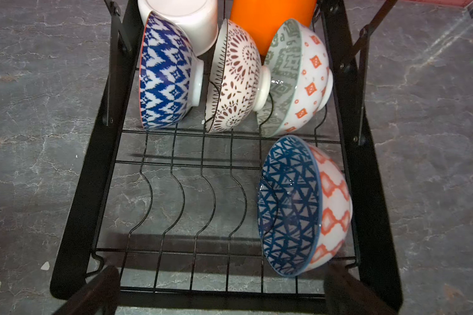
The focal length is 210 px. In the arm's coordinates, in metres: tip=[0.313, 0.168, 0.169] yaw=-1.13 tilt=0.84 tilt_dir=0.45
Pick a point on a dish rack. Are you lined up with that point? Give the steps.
Dish rack: pixel (86, 202)
Spot straight below the gripper: (219, 259)
Offset right in the image ≈ -0.124 m
Offset up in the image ≈ 0.050 m
Image right, in the arm's axes = (cos(yaw), sin(yaw)) = (cos(-1.13), sin(-1.13)) = (0.427, -0.904)
Image up, in the arm's axes = (-sin(yaw), cos(yaw)) = (0.904, 0.427)
Move = offset right × image right + offset up × image up = -0.124 × (0.427, -0.904) + 0.050 × (0.904, 0.427) = (-0.008, 0.133) m
New position = tip + move = (0.313, 0.168) + (-0.008, 0.133) = (0.305, 0.301) m
Length of the move = √((-0.008)² + 0.133²) = 0.133 m
Lined up (within 0.02 m)? 0.133 ≥ 0.02, so no
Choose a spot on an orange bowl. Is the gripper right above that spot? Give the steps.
Orange bowl: pixel (274, 4)
Spot straight below the gripper: (219, 259)
Offset right in the image ≈ 0.067 m
Offset up in the image ≈ 0.261 m
Image right, in the arm's axes = (cos(yaw), sin(yaw)) = (cos(-1.13), sin(-1.13)) = (0.427, -0.904)
Image up, in the arm's axes = (-sin(yaw), cos(yaw)) = (0.904, 0.427)
Move = offset right × image right + offset up × image up = 0.067 × (0.427, -0.904) + 0.261 × (0.904, 0.427) = (0.265, 0.051) m
New position = tip + move = (0.313, 0.168) + (0.265, 0.051) = (0.578, 0.219) m
Length of the move = √(0.265² + 0.051²) = 0.270 m
Lined up (within 0.02 m)? 0.270 ≥ 0.02, so no
